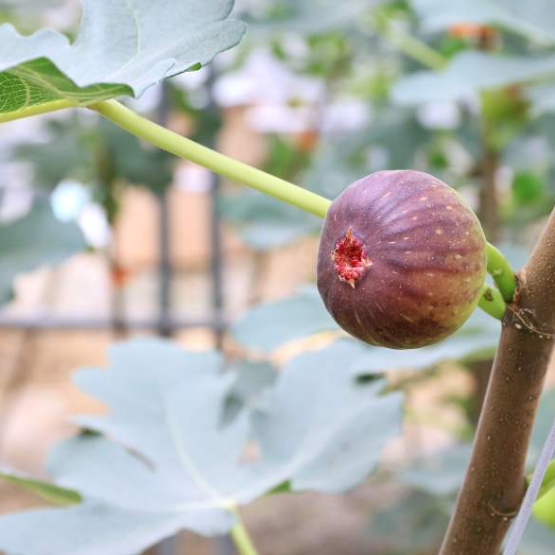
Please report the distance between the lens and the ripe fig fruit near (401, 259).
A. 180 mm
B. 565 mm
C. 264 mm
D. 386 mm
D
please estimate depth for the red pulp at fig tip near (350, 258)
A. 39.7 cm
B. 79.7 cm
A
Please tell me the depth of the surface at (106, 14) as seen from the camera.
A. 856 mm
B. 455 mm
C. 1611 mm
B
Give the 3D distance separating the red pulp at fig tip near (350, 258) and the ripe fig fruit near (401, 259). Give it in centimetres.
1.7 cm
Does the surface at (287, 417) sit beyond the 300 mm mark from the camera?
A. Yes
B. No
A
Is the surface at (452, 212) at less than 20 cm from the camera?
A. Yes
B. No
B
